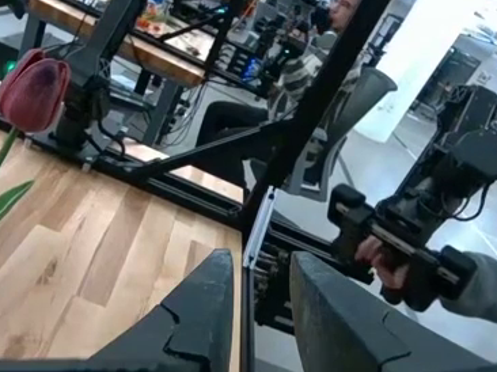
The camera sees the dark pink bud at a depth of 25.8cm.
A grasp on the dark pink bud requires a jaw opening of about 3.5cm.
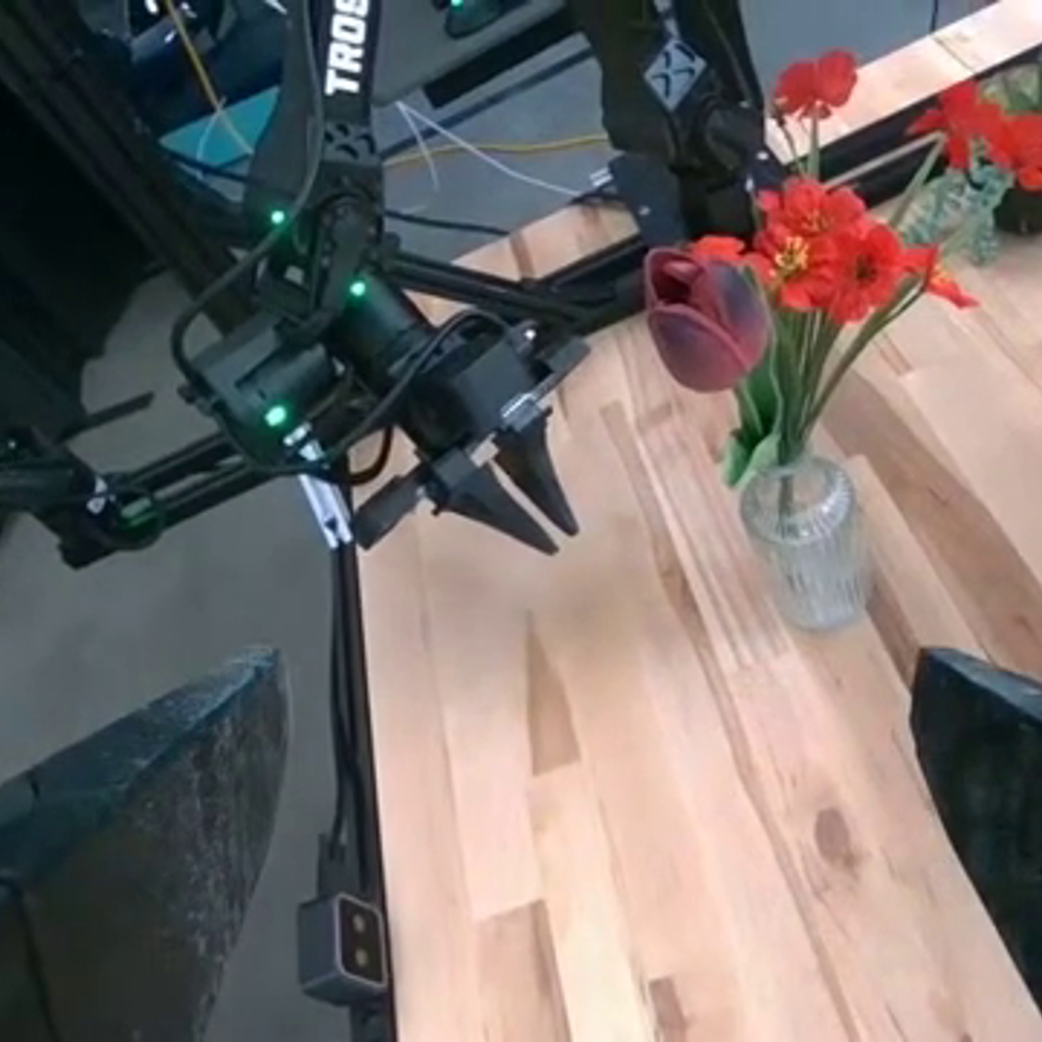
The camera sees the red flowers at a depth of 35.3cm.
